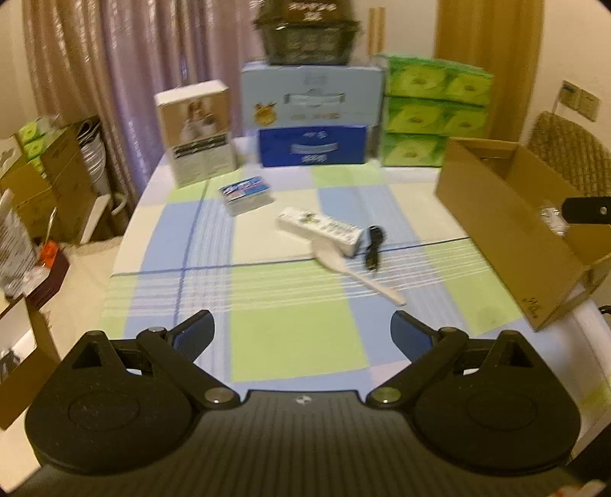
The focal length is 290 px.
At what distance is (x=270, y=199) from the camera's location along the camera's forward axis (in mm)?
504

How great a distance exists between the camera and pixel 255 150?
66.6cm

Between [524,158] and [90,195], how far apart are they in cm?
162.6

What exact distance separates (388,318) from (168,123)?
1.595 ft

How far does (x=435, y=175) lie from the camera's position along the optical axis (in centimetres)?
59.3

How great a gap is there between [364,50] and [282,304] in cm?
116.0

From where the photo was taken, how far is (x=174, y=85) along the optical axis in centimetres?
121.3

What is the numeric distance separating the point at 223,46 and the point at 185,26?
0.770 feet

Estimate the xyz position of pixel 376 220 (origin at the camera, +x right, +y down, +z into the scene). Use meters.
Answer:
(0.126, -0.041, 0.476)

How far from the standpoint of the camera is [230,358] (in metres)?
0.295

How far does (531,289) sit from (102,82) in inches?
70.93

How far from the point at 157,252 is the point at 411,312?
386 mm

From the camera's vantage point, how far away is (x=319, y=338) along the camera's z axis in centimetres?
31.6

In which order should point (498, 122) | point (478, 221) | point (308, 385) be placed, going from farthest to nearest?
point (498, 122) > point (478, 221) > point (308, 385)

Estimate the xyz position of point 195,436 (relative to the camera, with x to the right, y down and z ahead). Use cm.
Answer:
(-2.2, 3.9, 4.5)

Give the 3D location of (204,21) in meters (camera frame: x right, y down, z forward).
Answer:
(-0.486, -1.100, 1.025)

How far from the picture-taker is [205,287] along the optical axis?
37.0 cm

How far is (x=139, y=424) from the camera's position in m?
0.044

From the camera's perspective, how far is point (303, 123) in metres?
0.540

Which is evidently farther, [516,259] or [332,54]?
[332,54]

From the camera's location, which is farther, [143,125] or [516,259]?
[143,125]

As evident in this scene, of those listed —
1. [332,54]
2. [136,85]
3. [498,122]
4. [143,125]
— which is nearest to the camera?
[332,54]

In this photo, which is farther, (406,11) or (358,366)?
(406,11)
